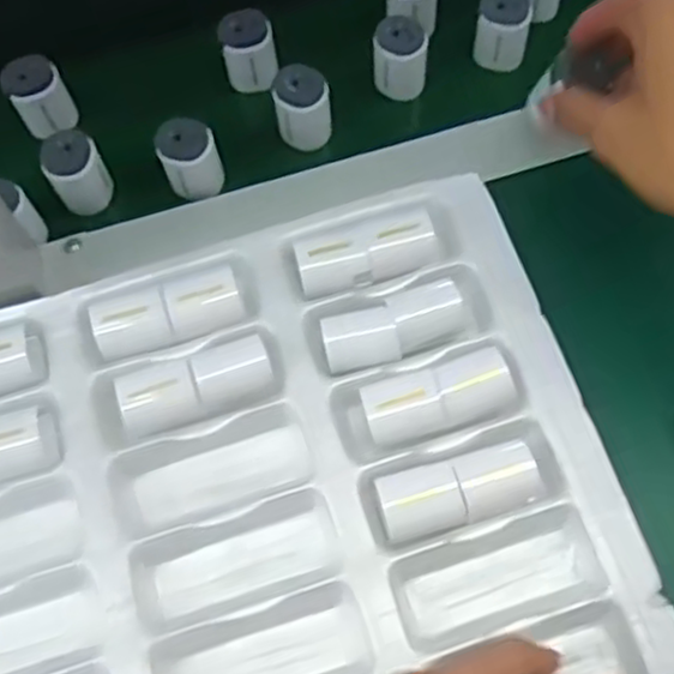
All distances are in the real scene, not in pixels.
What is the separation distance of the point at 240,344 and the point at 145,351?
4.8cm

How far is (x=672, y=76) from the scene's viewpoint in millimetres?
350

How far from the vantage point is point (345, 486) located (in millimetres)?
386

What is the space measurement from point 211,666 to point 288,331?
0.519 ft

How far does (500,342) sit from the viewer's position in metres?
0.412

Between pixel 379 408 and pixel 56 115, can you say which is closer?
pixel 379 408

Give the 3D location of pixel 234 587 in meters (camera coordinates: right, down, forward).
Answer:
(-0.047, 0.114, 0.383)

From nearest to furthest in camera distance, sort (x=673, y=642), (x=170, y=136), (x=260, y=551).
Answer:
(x=673, y=642)
(x=260, y=551)
(x=170, y=136)

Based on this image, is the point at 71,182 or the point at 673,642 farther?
the point at 71,182

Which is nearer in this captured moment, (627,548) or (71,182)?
(627,548)

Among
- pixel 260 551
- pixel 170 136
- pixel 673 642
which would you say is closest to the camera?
pixel 673 642

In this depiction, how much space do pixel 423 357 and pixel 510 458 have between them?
69 millimetres

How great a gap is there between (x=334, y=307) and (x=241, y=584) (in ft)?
0.458

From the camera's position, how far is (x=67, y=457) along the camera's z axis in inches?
15.80

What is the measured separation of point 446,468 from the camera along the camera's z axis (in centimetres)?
37.7

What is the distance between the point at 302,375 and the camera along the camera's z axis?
408 millimetres

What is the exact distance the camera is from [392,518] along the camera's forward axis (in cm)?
37.3

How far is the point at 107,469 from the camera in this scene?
1.299 ft

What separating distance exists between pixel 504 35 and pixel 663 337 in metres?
0.195

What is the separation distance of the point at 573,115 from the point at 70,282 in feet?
0.886

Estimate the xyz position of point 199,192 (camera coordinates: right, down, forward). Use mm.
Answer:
(-77, -81, 479)

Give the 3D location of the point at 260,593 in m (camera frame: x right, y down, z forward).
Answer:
(-0.035, 0.117, 0.383)

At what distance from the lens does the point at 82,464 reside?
1.302 feet
